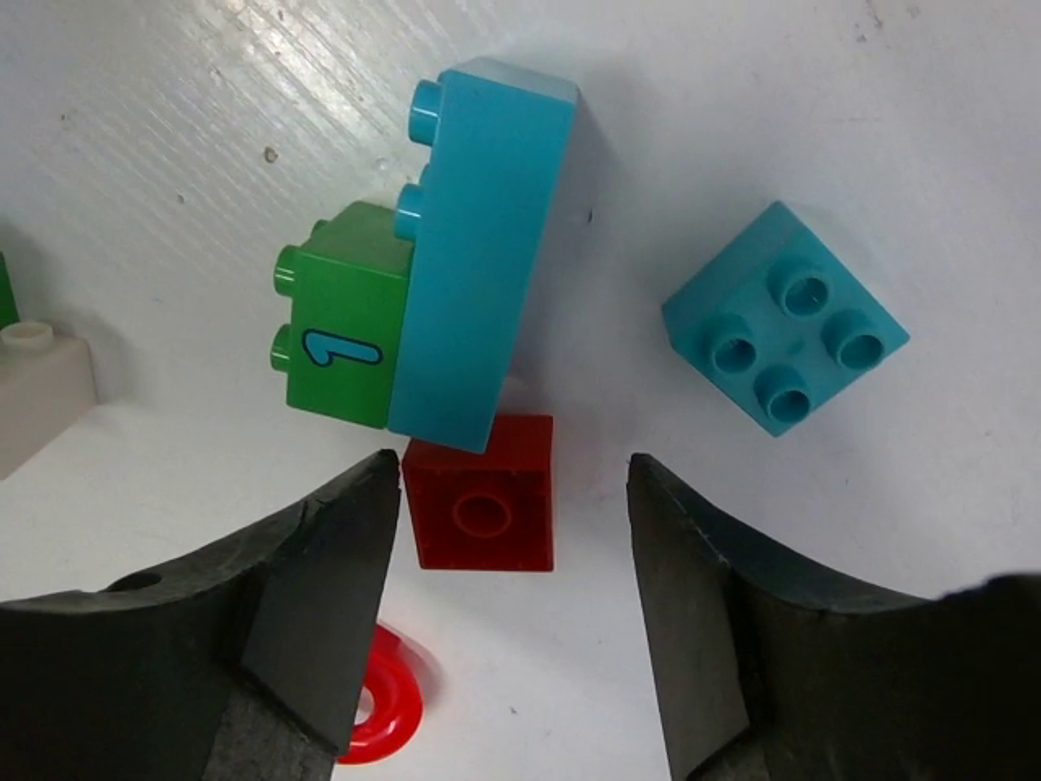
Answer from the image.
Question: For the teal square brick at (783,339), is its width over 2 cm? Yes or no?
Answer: yes

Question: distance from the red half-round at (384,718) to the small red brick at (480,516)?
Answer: The actual distance between the red half-round and the small red brick at (480,516) is close to 10.1 cm.

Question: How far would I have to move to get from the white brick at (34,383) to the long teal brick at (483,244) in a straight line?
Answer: Measured point to point, the white brick at (34,383) and the long teal brick at (483,244) are 11.0 cm apart.

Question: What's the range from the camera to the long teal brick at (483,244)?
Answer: The z-distance from the camera to the long teal brick at (483,244) is 10.0 cm.

